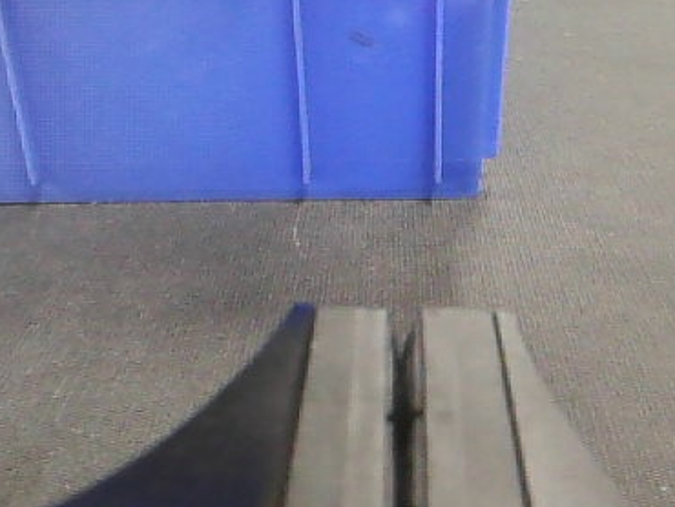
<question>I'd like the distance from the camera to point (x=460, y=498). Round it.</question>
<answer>Close to 8 cm.</answer>
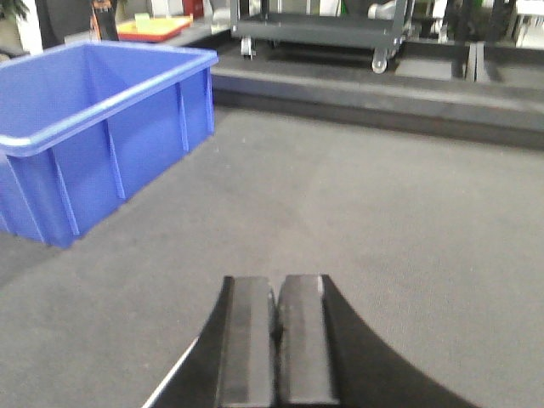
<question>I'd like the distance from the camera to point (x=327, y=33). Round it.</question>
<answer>Close to 158 cm.</answer>
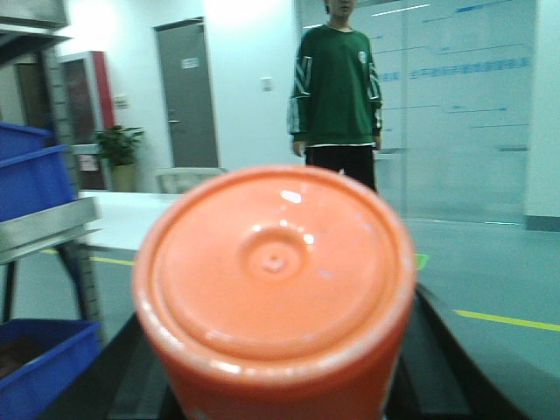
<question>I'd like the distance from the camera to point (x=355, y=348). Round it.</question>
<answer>Close to 7 cm.</answer>
